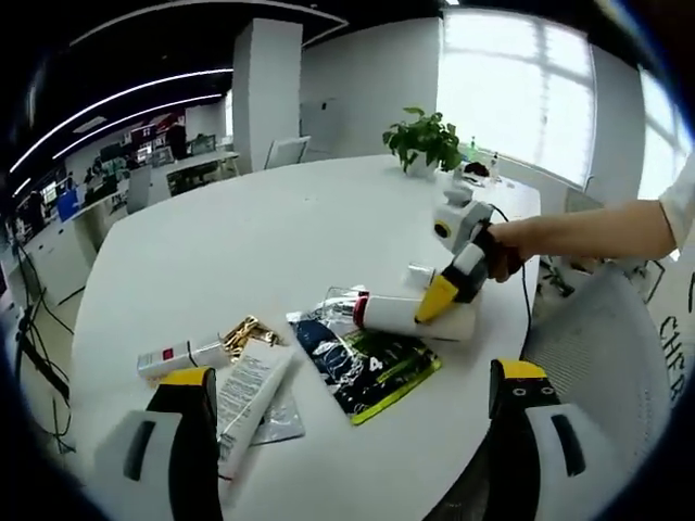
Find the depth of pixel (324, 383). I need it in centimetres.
Approximately 20.5 centimetres
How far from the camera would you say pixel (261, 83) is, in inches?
Approximately 76.4 inches
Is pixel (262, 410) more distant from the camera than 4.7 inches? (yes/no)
Yes
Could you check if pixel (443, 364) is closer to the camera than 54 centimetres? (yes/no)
Yes
